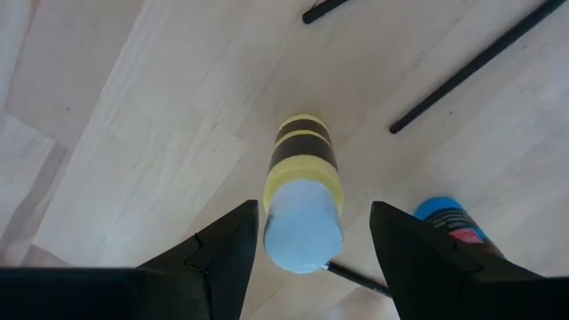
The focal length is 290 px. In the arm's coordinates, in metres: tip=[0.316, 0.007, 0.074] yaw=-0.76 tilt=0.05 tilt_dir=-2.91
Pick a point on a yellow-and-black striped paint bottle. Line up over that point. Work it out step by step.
Yellow-and-black striped paint bottle: at (302, 190)
Where the gripper would land: (313, 213)
Offset right in the image ≈ -0.004 m
Offset up in the image ≈ 0.011 m
Image right, in the arm's axes = (cos(yaw), sin(yaw)) = (cos(-0.76), sin(-0.76)) = (0.725, -0.689)
Image up, in the arm's axes = (-sin(yaw), cos(yaw)) = (0.689, 0.725)
Move = offset right × image right + offset up × image up = -0.004 × (0.725, -0.689) + 0.011 × (0.689, 0.725) = (0.005, 0.011) m
Target = tip + move = (0.316, 0.007) + (0.005, 0.011) = (0.321, 0.018) m
Distance to move = √(0.005² + 0.011²) = 0.012 m
Already lined up (within 0.02 m)? 0.012 < 0.02, so yes
